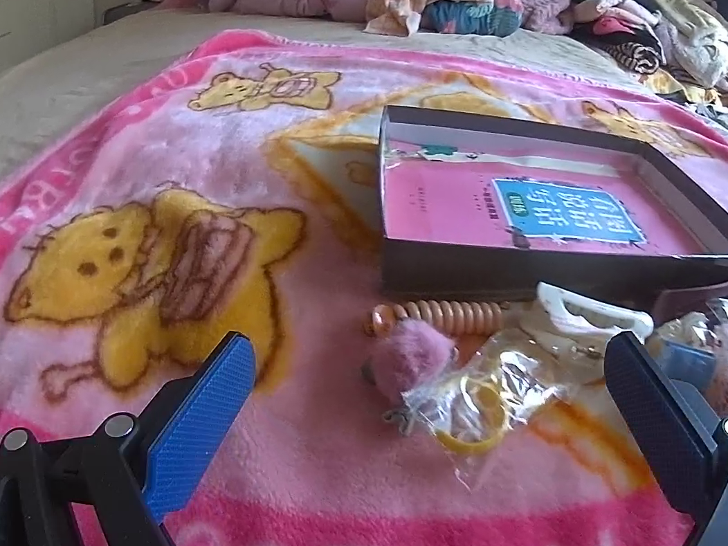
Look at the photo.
If the pink pompom were picked up and set down at the dark shallow box near (539,275), it would have traveled across the image to the right.
The position of the beaded coil near (449,315), relative to the pink pompom near (411,355) in the camera's left/right, up/down and forward/back directions, is 0.018 metres right, 0.007 metres up and 0.047 metres forward.
